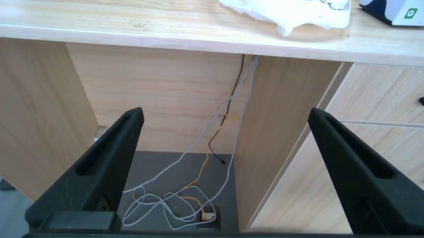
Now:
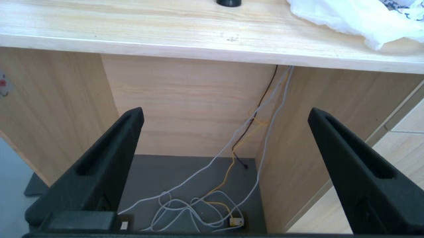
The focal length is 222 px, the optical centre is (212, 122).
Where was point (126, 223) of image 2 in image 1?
hidden
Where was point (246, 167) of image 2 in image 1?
[223, 163]
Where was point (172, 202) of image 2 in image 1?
[146, 197]
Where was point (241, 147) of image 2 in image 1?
[217, 143]
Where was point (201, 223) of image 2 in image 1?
[173, 217]
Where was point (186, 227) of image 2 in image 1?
[158, 221]
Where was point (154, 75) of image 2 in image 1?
[123, 69]
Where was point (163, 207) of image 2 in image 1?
[136, 202]
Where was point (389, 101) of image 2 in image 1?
[318, 90]
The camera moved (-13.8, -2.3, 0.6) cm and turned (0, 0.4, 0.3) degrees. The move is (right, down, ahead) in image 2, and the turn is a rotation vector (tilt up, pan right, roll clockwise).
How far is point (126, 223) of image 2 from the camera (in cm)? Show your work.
In image 1: hidden, so can't triangulate
Estimated depth ~ 102.5 cm
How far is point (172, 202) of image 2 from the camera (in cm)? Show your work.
In image 1: (146, 197)
Lens distortion: small
Without the rotation = (146, 197) rotated by (0, -0.4, -0.3) degrees = (145, 198)
Parallax in x = 145 - 172 = -27 px
Pixels from centre = 145 - 212 = -67 px
Depth = (focal length * move right - pixels from centre * move ahead) / parallax = (222 * (-13.8) - (-67) * 0.6) / (-27) = (-3063.6 - (-40.2)) / (-27) = -3023.4 / (-27) = 112.0 cm
